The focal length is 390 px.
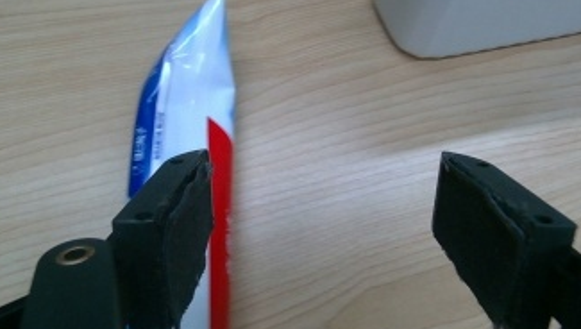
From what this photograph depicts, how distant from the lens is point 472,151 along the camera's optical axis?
200mm

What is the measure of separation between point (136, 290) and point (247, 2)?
0.215m

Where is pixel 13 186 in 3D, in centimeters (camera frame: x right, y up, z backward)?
(-13.2, -1.1, -18.3)

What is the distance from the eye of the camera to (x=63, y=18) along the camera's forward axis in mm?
233

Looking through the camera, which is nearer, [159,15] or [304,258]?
[304,258]

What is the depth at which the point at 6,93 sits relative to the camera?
0.679ft

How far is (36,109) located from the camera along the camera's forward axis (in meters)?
0.203

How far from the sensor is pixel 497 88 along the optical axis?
0.219m

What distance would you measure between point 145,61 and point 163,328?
0.597 feet

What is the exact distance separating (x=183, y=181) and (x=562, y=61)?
0.244m

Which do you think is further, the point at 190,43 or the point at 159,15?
the point at 159,15

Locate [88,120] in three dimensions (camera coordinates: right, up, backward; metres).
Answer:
(-0.106, 0.023, -0.201)

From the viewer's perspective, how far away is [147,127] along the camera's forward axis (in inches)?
6.15

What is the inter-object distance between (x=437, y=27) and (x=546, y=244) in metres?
0.164

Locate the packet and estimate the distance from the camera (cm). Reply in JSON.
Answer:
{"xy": [181, 102], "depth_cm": 16.8}

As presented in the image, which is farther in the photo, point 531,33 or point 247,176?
point 531,33

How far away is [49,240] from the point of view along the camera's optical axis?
0.172m

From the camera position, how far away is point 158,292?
71 mm
